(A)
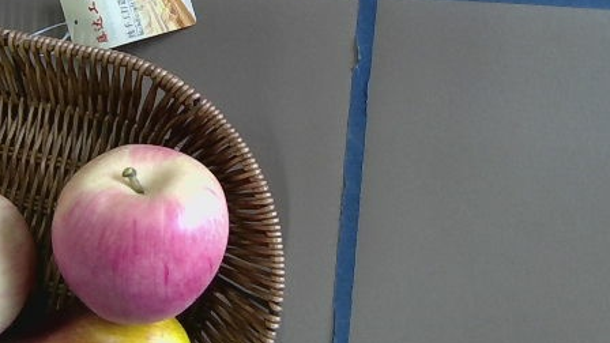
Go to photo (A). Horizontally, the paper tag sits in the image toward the left.
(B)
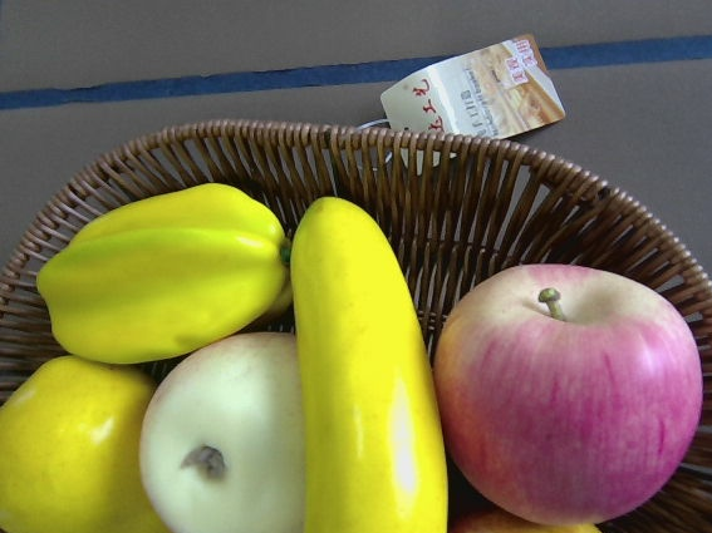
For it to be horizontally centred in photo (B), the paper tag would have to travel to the left.
